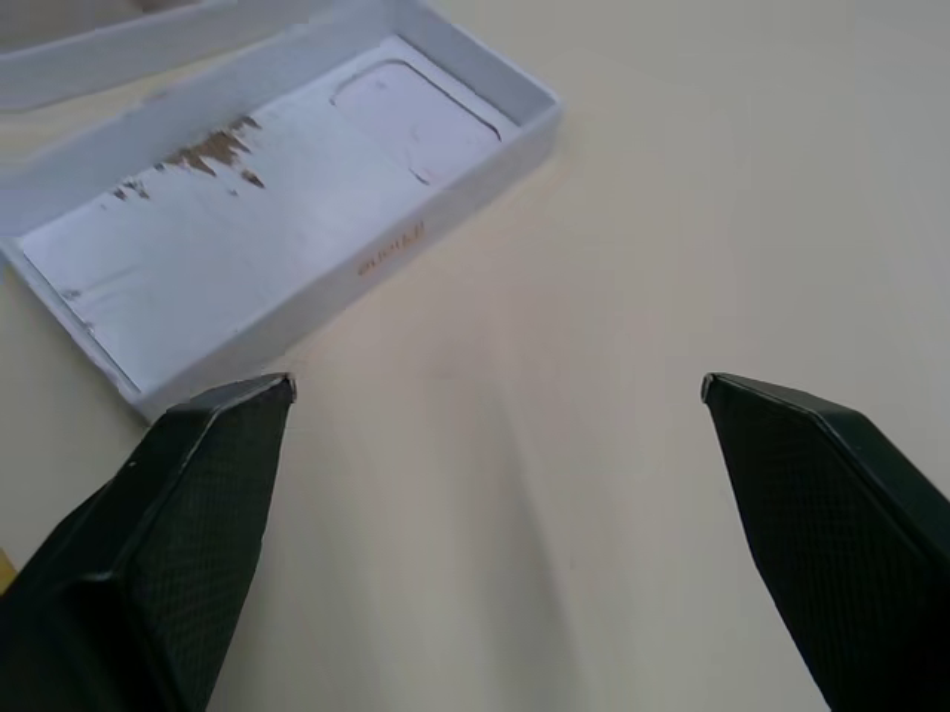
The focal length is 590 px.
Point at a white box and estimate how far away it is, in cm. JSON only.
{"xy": [377, 125], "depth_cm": 24.3}
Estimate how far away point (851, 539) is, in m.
0.064
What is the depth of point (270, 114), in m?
0.235
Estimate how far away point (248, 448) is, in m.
0.081
